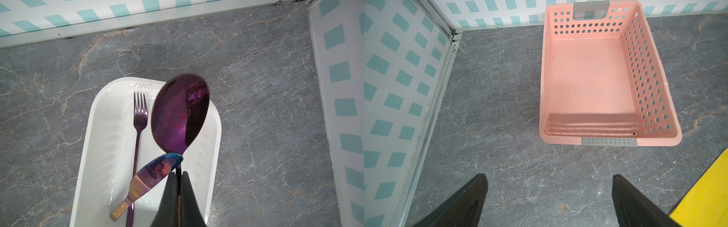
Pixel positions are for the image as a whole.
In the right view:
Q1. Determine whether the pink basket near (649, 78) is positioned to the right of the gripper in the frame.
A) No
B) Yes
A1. B)

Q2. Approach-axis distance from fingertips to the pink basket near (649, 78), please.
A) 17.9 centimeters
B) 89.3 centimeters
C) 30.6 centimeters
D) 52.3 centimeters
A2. A)

